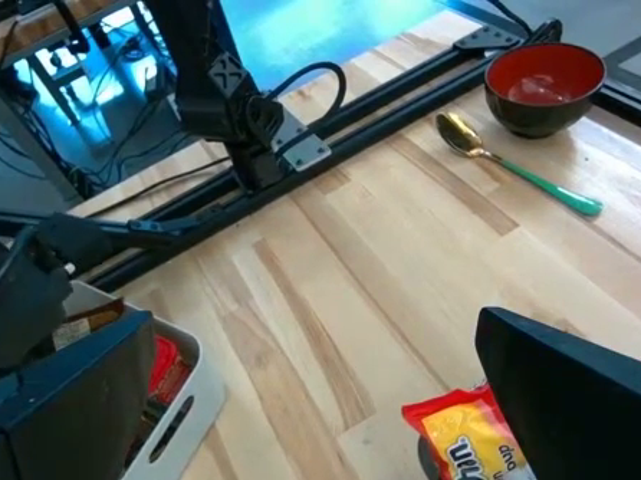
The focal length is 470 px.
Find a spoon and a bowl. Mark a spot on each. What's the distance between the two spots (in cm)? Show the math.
Spoon: at (456, 134), depth ~ 53.3 cm
Bowl: at (546, 76), depth ~ 51.8 cm
Gap across the image ~ 11.5 cm
Depth gap = 53.3 - 51.8 = 1.5 cm
Distance = sqrt(gap across the image**2 + depth gap**2) = sqrt(11.5**2 + 1.5**2) = 11.6 cm
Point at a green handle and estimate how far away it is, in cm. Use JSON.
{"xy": [584, 206], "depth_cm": 45.0}
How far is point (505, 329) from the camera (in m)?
0.097
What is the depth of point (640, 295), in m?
0.390
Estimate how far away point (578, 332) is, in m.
0.385
